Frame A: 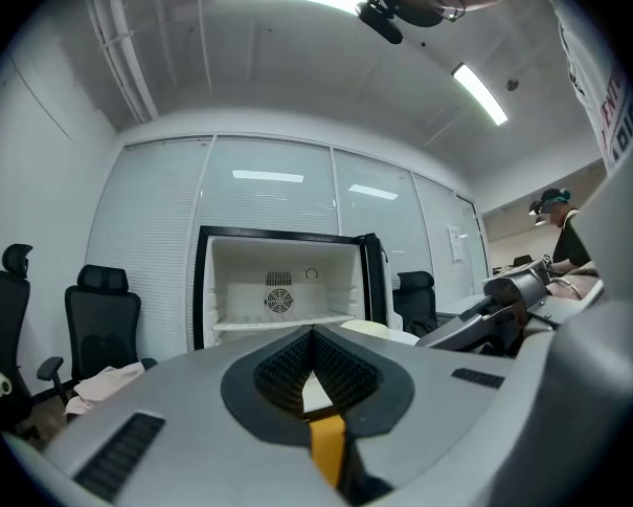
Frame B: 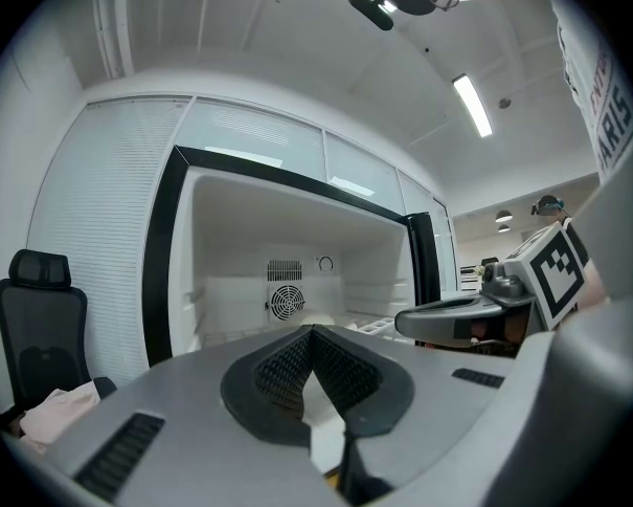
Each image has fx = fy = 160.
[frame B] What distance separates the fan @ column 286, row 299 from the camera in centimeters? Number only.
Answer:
33.5
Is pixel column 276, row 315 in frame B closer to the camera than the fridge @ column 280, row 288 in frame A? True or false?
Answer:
True
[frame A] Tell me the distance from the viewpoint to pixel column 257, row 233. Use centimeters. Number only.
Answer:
32.1
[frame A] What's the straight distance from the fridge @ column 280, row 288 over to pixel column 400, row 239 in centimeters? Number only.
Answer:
122.7
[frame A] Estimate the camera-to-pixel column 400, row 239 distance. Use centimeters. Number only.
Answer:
133.6
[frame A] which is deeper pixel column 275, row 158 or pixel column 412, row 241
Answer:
pixel column 412, row 241
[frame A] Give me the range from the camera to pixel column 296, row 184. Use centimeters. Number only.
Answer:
113.7
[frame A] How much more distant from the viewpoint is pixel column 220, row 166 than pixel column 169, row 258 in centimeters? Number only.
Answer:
21.1
